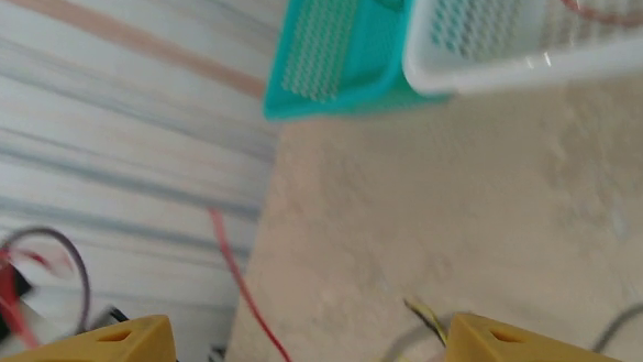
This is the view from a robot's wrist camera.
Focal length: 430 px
1. Am I, at my fingertips, closer than 19 cm to the white basket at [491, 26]?
no
